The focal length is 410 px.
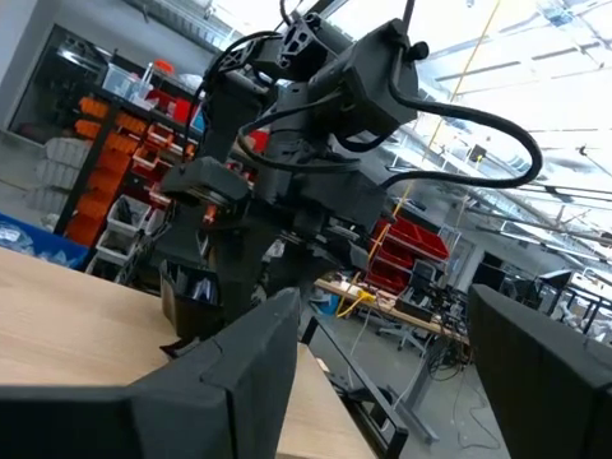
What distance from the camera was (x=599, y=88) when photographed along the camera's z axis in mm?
3105

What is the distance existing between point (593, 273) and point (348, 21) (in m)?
3.876

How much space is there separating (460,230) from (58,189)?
405.2 cm

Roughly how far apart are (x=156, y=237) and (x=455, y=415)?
3.243 meters

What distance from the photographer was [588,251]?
4.469 m

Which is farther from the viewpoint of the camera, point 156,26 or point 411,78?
point 156,26

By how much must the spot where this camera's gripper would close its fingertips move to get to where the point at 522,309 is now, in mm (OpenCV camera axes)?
(26, -2, -24)

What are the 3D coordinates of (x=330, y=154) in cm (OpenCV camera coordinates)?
(2.0, -5.8, 32.0)

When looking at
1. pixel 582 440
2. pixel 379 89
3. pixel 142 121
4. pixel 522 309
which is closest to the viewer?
pixel 582 440

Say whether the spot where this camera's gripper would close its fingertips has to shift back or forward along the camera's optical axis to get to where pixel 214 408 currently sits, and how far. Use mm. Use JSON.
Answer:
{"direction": "back", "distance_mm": 53}

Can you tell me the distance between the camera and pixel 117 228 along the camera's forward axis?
6.644ft

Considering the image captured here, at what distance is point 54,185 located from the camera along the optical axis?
2351 millimetres

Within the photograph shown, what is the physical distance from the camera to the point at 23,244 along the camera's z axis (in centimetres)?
203.2

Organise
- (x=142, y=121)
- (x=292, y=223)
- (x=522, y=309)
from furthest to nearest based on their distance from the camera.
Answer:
(x=142, y=121)
(x=292, y=223)
(x=522, y=309)

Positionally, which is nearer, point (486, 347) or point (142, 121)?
point (486, 347)

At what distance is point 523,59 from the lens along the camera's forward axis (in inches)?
129.51

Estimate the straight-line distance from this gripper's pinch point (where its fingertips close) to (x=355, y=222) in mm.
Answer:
188

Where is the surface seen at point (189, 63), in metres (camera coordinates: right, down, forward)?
(-1.254, -1.804, 4.557)

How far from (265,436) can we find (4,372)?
0.201 m

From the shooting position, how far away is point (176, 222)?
569mm

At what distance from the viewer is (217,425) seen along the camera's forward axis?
0.056m

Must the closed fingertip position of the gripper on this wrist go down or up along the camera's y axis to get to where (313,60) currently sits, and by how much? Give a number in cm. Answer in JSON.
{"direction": "up", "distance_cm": 15.9}

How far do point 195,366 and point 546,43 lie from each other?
3.761 m

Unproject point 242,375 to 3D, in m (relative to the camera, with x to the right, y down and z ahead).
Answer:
(-0.010, 0.023, 0.064)

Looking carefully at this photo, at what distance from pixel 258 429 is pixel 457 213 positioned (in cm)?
508.9

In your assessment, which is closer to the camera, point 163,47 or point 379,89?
point 379,89

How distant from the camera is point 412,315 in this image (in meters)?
2.533
